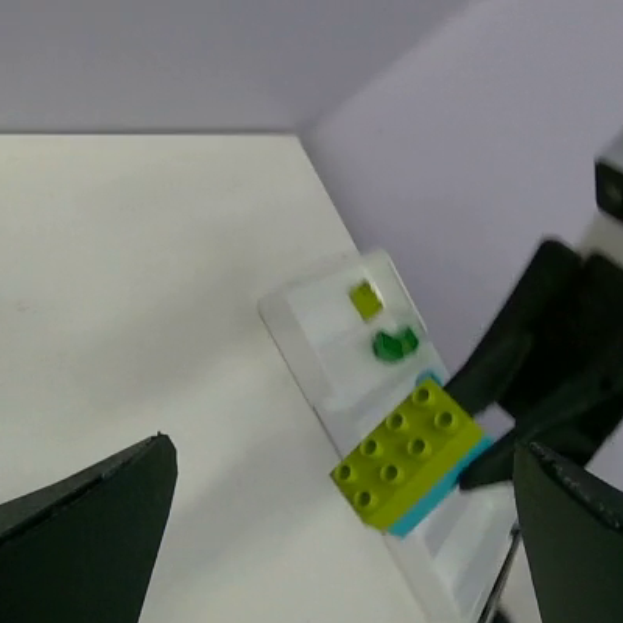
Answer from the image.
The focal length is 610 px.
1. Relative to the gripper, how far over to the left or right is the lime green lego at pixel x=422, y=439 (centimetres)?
I'd say 2.9 cm right.
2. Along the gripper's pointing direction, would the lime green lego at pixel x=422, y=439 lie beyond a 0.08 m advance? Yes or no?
no
